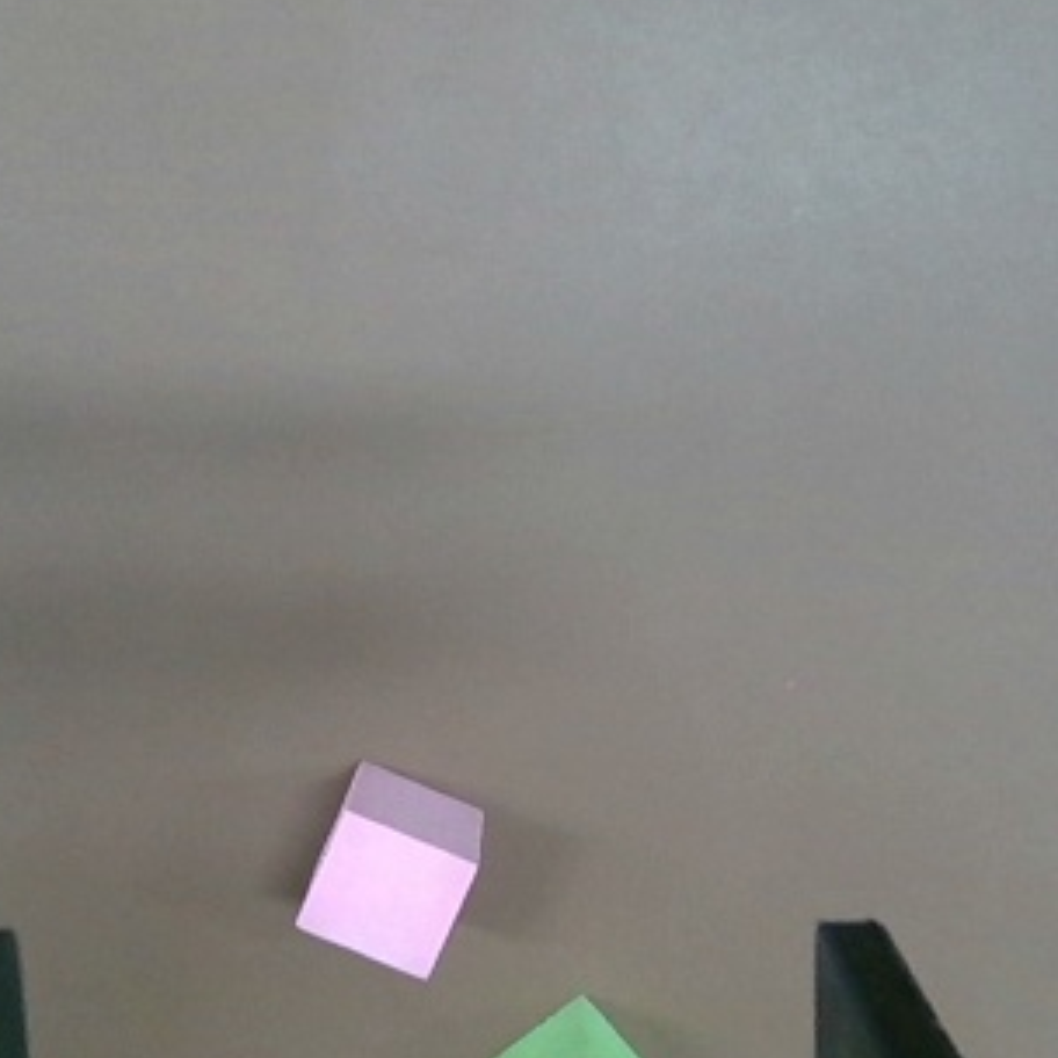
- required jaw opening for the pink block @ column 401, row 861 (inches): 2.5
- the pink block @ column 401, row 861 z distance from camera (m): 0.581
